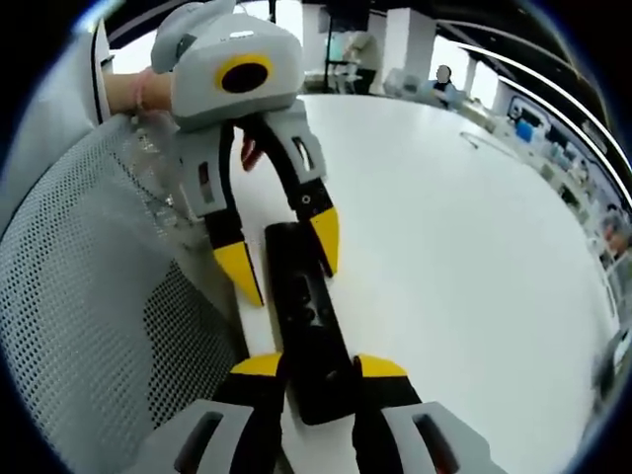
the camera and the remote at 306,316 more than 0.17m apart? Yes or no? no
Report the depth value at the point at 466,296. around 0.147m
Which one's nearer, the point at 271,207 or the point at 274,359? the point at 274,359
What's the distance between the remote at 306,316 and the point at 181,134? around 0.137m
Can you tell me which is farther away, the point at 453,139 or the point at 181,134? the point at 453,139
